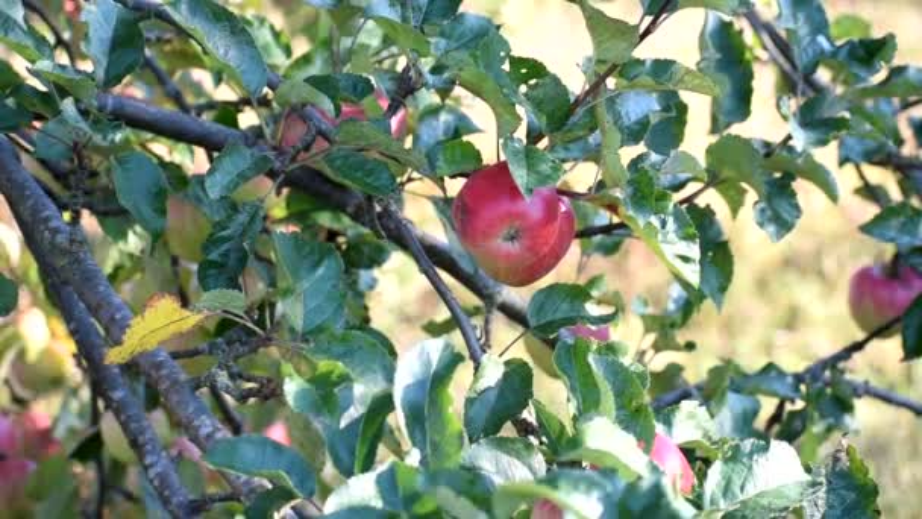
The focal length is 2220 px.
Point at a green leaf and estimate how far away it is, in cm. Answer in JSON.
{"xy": [429, 402], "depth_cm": 110.0}
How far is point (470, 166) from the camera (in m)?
1.32
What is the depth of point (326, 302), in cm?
126.0
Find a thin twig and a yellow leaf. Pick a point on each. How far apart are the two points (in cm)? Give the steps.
Thin twig: at (439, 286), depth ≈ 131.0 cm
Yellow leaf: at (153, 328), depth ≈ 121.7 cm
Offset in the image plane ≈ 15.7 cm
Depth offset = 131.0 - 121.7 = 9.3 cm
Distance = √(offset in the image plane² + depth offset²) = √(15.7² + 9.3²) = 18.2 cm
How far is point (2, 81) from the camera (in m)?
1.36
